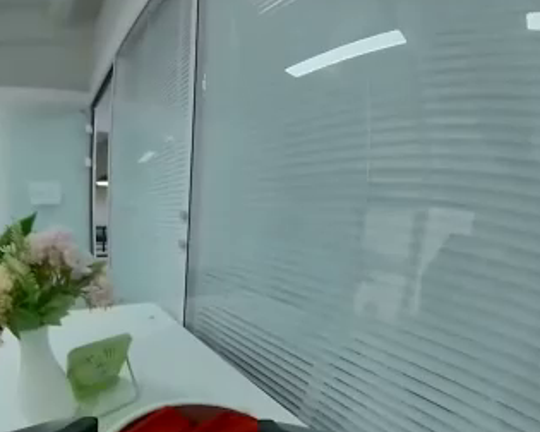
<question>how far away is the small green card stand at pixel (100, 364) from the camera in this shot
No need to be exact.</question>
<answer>I'd say 34cm.</answer>
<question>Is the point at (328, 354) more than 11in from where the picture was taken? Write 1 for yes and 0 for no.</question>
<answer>1</answer>
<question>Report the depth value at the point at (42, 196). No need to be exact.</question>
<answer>Roughly 181cm from the viewpoint.</answer>
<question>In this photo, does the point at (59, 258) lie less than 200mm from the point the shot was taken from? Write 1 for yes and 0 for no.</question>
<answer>0</answer>
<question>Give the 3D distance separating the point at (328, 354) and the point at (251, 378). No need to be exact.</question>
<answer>Around 24cm, point to point.</answer>
